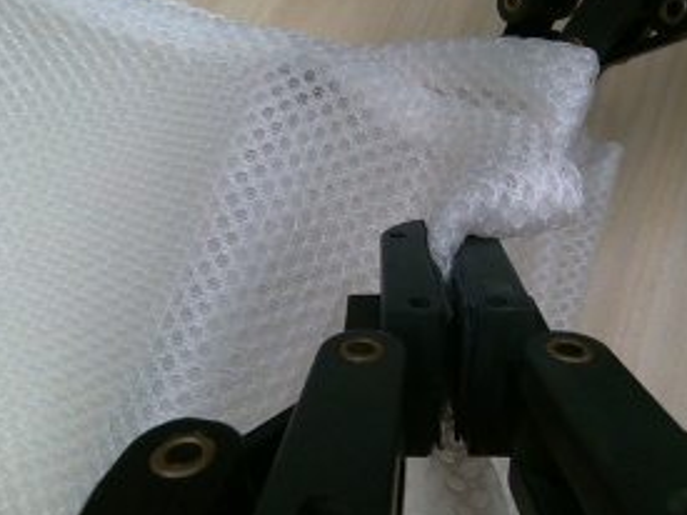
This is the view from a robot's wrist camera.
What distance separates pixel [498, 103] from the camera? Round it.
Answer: Around 4 inches.
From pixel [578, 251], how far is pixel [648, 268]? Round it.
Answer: Around 1 inch.
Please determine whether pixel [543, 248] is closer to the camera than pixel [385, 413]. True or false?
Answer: False.
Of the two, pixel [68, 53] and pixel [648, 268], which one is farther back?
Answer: Pixel [68, 53].
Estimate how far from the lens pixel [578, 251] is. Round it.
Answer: Around 6 inches.
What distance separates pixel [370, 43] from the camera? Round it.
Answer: Around 7 inches.
